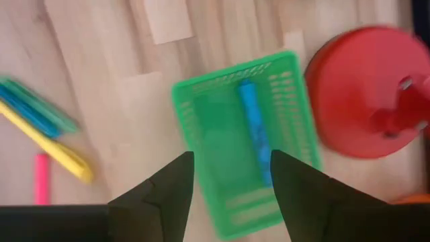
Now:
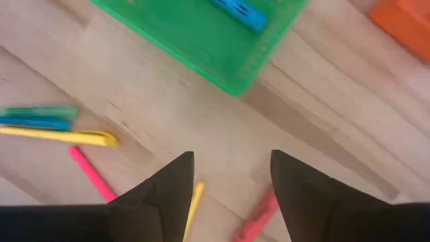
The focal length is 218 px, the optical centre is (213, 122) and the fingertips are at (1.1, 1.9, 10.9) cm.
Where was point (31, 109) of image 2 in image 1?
[31, 98]
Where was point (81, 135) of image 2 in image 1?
[61, 153]
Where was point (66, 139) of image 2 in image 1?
[44, 147]
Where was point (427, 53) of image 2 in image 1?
out of view
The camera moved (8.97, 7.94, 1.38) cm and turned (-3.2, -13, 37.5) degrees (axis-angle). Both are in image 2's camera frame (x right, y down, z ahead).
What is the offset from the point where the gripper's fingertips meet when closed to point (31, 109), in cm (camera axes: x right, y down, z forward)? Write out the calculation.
Match in image 1: (31, 98)
Lens distortion: small
Corrected for the turn = (31, 98) rotated by (3.2, 13, -37.5) degrees = (116, 176)
Shift in x = 116 − 31 = 85 px
Pixels from centre = 116 − 213 = -97 px
Depth = (focal length × move right − pixels from centre × move ahead) / shift = (218 × 8.97 − (-97) × 1.38) / 85 = (1955.46 − (-133.86)) / 85 = 2089.32 / 85 = 24.6 cm
Right of the camera ≈ -20.8 cm
Down from the camera ≈ -1.5 cm
From the fingertips = (right, down, depth) − fingertips = (-20.8, -1.5, 24.6) − (1.1, 1.9, 10.9) = (-21.9, -3.4, 13.7) cm
Between the fingers? no
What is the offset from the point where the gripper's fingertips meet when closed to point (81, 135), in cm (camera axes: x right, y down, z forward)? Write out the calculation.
Match in image 1: (61, 153)
Lens distortion: small
Corrected for the turn = (61, 153) rotated by (3.2, 13, -37.5) degrees = (163, 200)
Shift in x = 163 − 81 = 82 px
Pixels from centre = 163 − 213 = -50 px
Depth = (focal length × move right − pixels from centre × move ahead) / shift = (218 × 8.97 − (-50) × 1.38) / 82 = (1955.46 − (-69)) / 82 = 2024.46 / 82 = 24.7 cm
Right of the camera = (x − centre x) × depth / focal length = (81 − 213) × 24.7 / 218 = -15.0 cm
Down from the camera = (y − centre y) × depth / focal length = (135 − 122) × 24.7 / 218 = 1.5 cm
From the fingertips = (right, down, depth) − fingertips = (-15.0, 1.5, 24.7) − (1.1, 1.9, 10.9) = (-16.1, -0.4, 13.8) cm
Between the fingers? no
